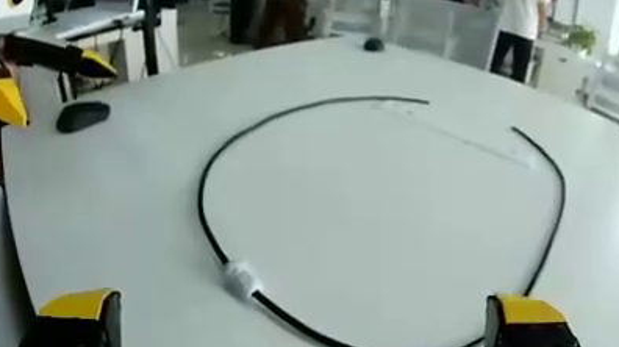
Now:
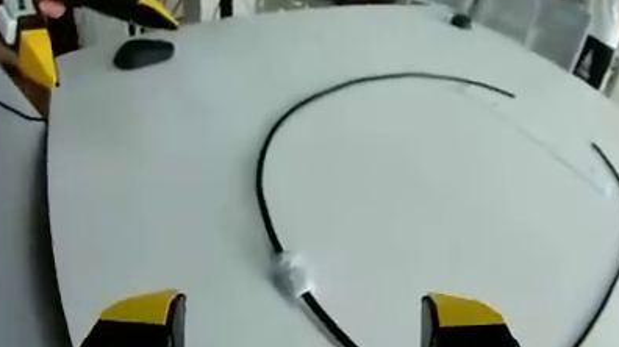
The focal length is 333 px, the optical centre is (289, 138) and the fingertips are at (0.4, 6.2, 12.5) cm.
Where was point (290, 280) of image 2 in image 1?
[240, 284]
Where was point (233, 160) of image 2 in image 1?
[174, 196]
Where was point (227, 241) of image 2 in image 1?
[177, 261]
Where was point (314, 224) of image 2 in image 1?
[256, 238]
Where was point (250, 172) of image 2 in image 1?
[192, 204]
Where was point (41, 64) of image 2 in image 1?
[12, 106]
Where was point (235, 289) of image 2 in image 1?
[189, 299]
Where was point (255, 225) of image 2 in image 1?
[201, 245]
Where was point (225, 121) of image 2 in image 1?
[164, 164]
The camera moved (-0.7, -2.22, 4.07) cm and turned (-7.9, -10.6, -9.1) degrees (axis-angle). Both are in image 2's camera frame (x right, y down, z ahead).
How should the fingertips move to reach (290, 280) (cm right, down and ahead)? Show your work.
In image 1: (240, 284)
Lens distortion: small
Without the rotation = (240, 284) rotated by (7.9, 10.6, 9.1) degrees = (285, 226)
Disparity in y = 226 - 280 = -54 px
Pixels from centre = 226 - 138 = 88 px
Depth = (focal length * move down - pixels from centre * move ahead) / disparity = (333 * (-2.22) - 88 * 4.07) / (-54) = (-739.26 - 358.16) / (-54) = -1097.42 / (-54) = 20.3 cm
Right of the camera ≈ 0.1 cm
Down from the camera ≈ 9.3 cm
Offset = (right, down, depth) - fingertips = (0.1, 9.3, 20.3) - (0.4, 6.2, 12.5) = (-0.3, 3.1, 7.8) cm
Would closing now pinch that exact spot? no
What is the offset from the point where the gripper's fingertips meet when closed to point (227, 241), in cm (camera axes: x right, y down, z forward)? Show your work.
In image 1: (177, 261)
Lens distortion: too large to triangulate
Depth by eye ≈ 23.9 cm
Right of the camera ≈ -4.7 cm
Down from the camera ≈ 7.7 cm
Offset = (right, down, depth) - fingertips = (-4.7, 7.7, 23.9) - (0.4, 6.2, 12.5) = (-5.1, 1.5, 11.4) cm
Would closing now pinch that exact spot? no
